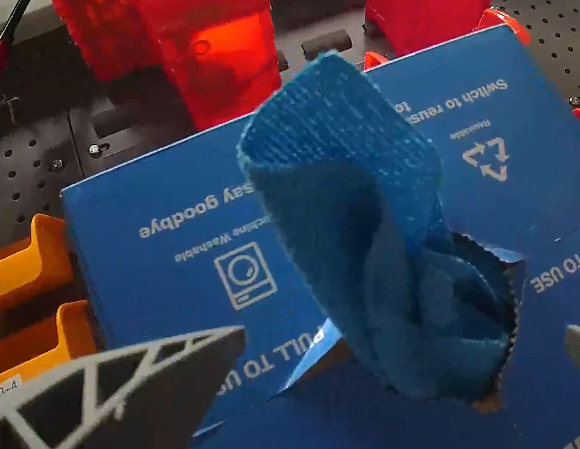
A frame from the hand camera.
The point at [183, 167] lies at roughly 16.9 centimeters from the camera.
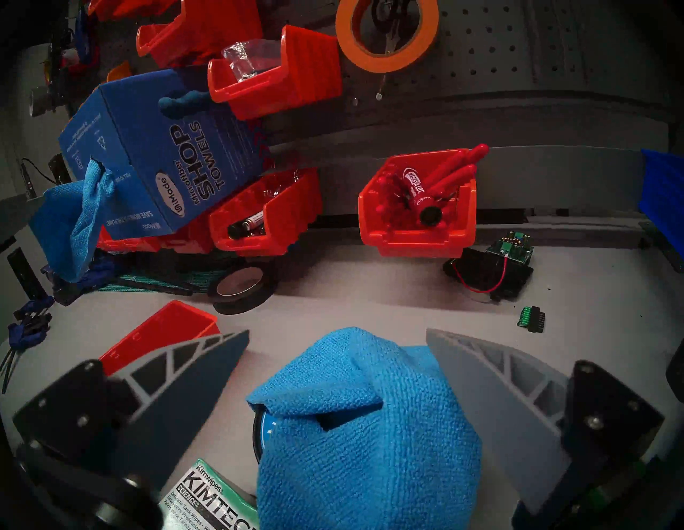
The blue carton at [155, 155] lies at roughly 26.4 centimeters from the camera.
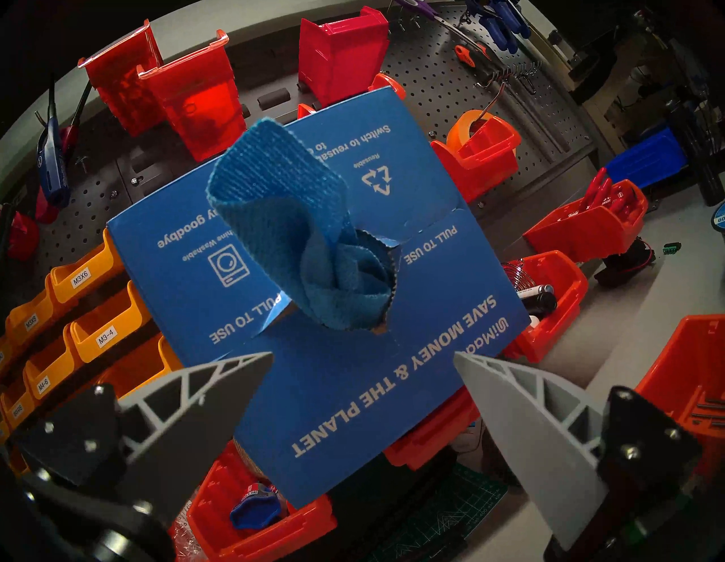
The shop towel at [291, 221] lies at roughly 9.8 centimeters from the camera.
